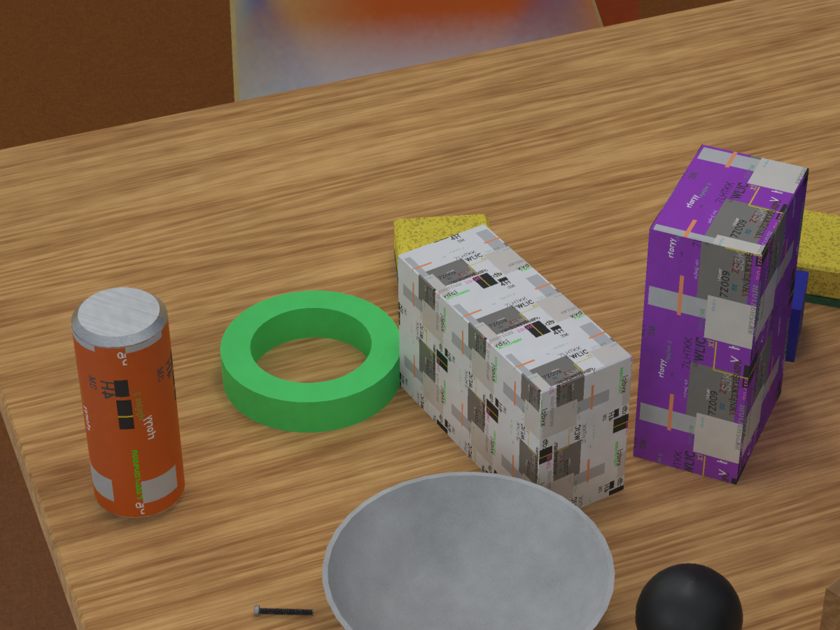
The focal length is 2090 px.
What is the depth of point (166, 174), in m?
1.500
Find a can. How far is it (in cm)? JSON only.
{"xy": [129, 402], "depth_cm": 115.4}
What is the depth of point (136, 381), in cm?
114.7
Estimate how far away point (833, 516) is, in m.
1.209
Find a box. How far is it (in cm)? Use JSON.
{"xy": [512, 367], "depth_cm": 116.1}
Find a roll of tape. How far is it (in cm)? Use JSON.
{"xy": [316, 397], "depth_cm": 126.0}
